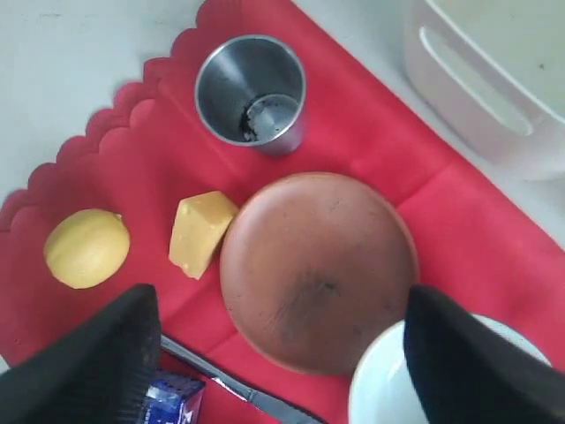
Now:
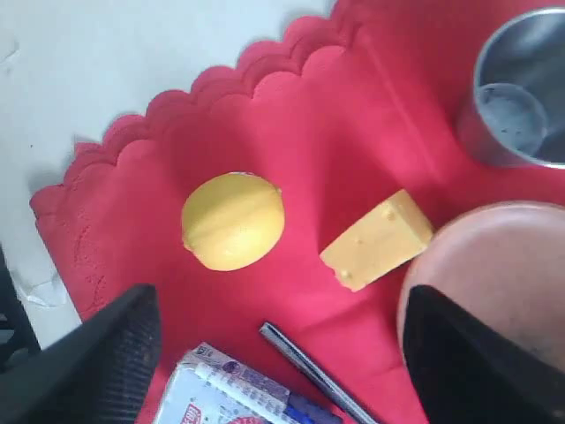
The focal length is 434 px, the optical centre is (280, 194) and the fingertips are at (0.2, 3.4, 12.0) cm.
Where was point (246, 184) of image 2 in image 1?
[84, 216]
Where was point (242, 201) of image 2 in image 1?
[79, 229]
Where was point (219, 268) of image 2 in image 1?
[82, 286]
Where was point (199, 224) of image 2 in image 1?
[51, 254]
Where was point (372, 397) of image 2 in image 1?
[226, 361]
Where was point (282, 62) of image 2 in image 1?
[115, 121]
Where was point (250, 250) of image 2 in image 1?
[101, 266]
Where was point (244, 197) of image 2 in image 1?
[80, 226]
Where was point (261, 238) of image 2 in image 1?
[108, 255]
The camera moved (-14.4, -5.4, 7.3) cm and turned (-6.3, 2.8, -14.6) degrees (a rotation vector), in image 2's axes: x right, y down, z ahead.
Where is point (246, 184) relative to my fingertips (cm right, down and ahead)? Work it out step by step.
In image 1: (84, 216)
Lens distortion: small
With the camera's turn undone = (84, 216) rotated by (6.3, -2.8, 14.6) degrees = (64, 114)
Disparity in x = 64 - 246 = -182 px
Pixels from centre = 64 - 280 = -216 px
Depth = (focal length * move right - pixels from centre * move ahead) / disparity = (434 * (-14.4) - (-216) * 7.3) / (-182) = (-6249.6 - (-1576.8)) / (-182) = -4672.8 / (-182) = 25.7 cm
Right of the camera = (x - centre x) * depth / focal length = (246 - 280) * 25.7 / 434 = -2.0 cm
Down from the camera = (y - centre y) * depth / focal length = (184 - 194) * 25.7 / 434 = -0.6 cm
From the fingertips = (right, down, depth) - fingertips = (-2.0, -0.6, 25.7) - (0.2, 3.4, 12.0) = (-2.2, -4.0, 13.7) cm
Would closing now pinch that exact spot? no
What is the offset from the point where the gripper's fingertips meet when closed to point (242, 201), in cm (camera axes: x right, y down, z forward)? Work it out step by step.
In image 1: (79, 229)
Lens distortion: small
With the camera's turn undone = (79, 229) rotated by (6.3, -2.8, 14.6) degrees = (56, 126)
Disparity in x = 56 - 242 = -186 px
Pixels from centre = 56 - 280 = -224 px
Depth = (focal length * move right - pixels from centre * move ahead) / disparity = (434 * (-14.4) - (-224) * 7.3) / (-186) = (-6249.6 - (-1635.2)) / (-186) = -4614.4 / (-186) = 24.8 cm
Right of the camera = (x - centre x) * depth / focal length = (242 - 280) * 24.8 / 434 = -2.2 cm
Down from the camera = (y - centre y) * depth / focal length = (201 - 194) * 24.8 / 434 = 0.4 cm
From the fingertips = (right, down, depth) - fingertips = (-2.2, 0.4, 24.8) - (0.2, 3.4, 12.0) = (-2.4, -3.0, 12.8) cm
Would closing now pinch that exact spot? no
